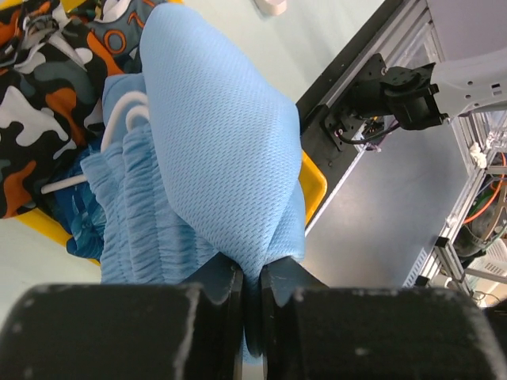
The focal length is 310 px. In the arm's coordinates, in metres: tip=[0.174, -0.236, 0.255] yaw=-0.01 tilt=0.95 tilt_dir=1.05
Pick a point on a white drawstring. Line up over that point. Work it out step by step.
White drawstring: pixel (71, 181)
Going straight down, the gripper lands at: (132, 192)
Gap right in the picture ≈ -0.064 m
Gap up in the picture ≈ 0.018 m
Picture right, in the arm's axes = (cos(yaw), sin(yaw)) = (cos(-0.01), sin(-0.01)) = (1.000, -0.010)
Picture up, in the arm's axes = (-sin(yaw), cos(yaw)) = (0.010, 1.000)
Move = gap right * picture right + gap up * picture up = -0.064 * (1.000, -0.010) + 0.018 * (0.010, 1.000) = (-0.064, 0.019) m
New position = tip + move = (0.174, -0.236) + (-0.064, 0.019) = (0.110, -0.217) m
Length of the move = sqrt((-0.064)^2 + 0.019^2) = 0.067 m
Lined up before moving (within 0.02 m)? 0.067 >= 0.02, so no
